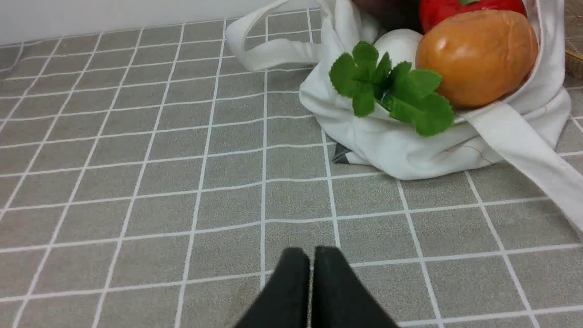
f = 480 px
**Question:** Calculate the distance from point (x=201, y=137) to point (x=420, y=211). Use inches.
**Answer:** The distance is about 7.1 inches.

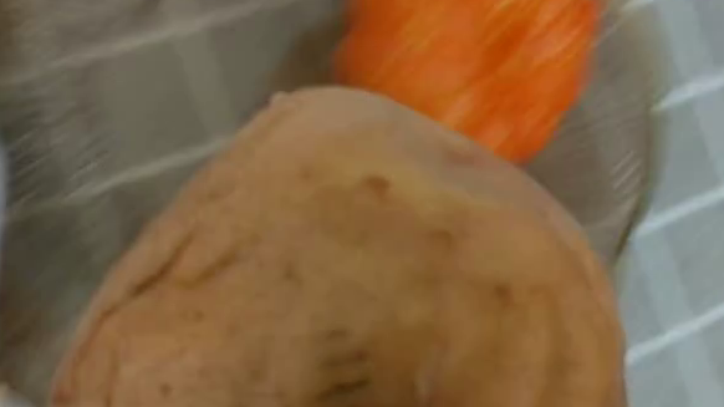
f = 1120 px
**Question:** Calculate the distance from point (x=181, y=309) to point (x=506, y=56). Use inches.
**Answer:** The distance is about 10.0 inches.

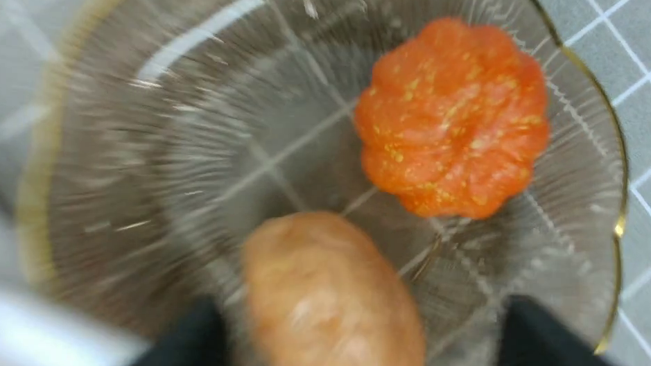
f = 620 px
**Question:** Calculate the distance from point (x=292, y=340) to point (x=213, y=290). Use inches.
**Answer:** The distance is about 2.9 inches.

